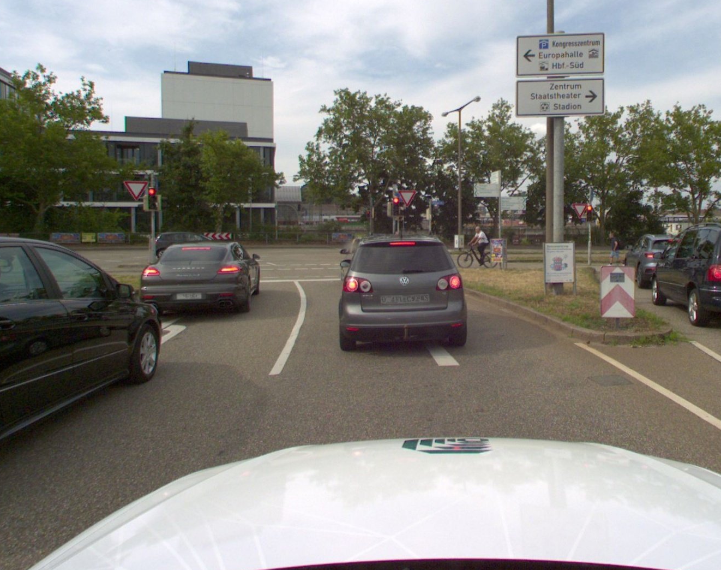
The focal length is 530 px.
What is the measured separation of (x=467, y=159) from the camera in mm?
44652

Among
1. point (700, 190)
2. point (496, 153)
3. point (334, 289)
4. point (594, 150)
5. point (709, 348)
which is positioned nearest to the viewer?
point (709, 348)

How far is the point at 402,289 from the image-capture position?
6.80 metres

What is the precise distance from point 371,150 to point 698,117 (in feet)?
114

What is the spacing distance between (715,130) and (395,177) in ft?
110

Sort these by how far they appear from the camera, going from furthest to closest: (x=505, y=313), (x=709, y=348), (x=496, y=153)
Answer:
(x=496, y=153), (x=505, y=313), (x=709, y=348)

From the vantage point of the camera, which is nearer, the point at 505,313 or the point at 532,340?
the point at 532,340

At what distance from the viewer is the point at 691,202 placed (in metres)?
55.0

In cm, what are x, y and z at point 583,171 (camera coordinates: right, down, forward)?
(2156, -1063, 4745)

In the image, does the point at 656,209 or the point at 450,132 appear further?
the point at 656,209

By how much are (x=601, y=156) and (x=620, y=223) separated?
28.8 ft

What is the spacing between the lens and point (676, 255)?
9397 mm

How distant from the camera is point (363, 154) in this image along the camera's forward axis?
1692 inches

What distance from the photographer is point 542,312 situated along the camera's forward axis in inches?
349

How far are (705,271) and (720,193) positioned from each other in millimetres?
56003

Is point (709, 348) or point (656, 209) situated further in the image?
point (656, 209)

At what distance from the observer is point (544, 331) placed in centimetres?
794

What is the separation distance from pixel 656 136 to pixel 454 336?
47.7 m

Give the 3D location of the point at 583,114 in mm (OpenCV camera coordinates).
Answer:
(4807, -3584, 10496)

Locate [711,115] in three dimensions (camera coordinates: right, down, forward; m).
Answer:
(35.32, -16.63, 47.33)

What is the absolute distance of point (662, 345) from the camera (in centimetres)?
669

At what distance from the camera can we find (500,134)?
144 feet

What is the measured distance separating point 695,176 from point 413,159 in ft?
112
